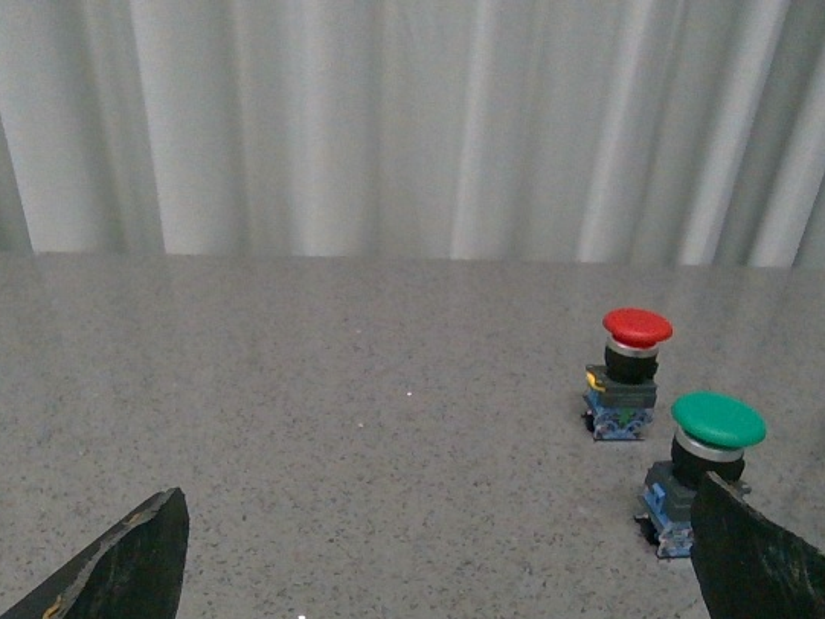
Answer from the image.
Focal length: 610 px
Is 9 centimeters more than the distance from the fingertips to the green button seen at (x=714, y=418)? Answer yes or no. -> No
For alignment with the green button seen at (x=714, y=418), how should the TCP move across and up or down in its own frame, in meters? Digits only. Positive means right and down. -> (0.142, 0.081)
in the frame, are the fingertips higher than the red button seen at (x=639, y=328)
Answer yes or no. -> No
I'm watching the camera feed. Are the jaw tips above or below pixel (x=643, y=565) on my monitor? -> Above
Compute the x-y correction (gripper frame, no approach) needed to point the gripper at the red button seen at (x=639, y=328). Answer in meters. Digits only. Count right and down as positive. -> (0.143, 0.080)
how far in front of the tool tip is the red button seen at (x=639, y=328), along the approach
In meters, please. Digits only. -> 0.234
